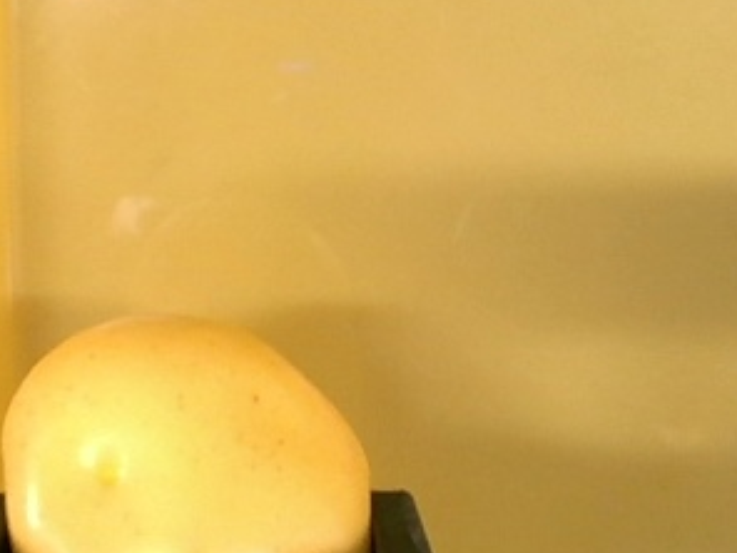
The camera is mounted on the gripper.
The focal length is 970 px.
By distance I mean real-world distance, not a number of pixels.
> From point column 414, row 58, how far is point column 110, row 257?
75 millimetres
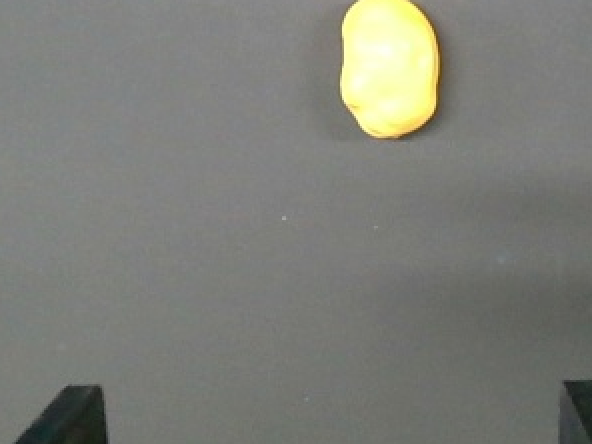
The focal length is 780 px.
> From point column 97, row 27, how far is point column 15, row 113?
92 millimetres
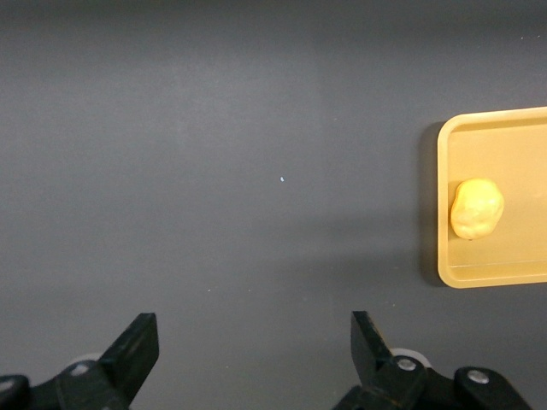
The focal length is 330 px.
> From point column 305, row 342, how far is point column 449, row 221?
309 millimetres
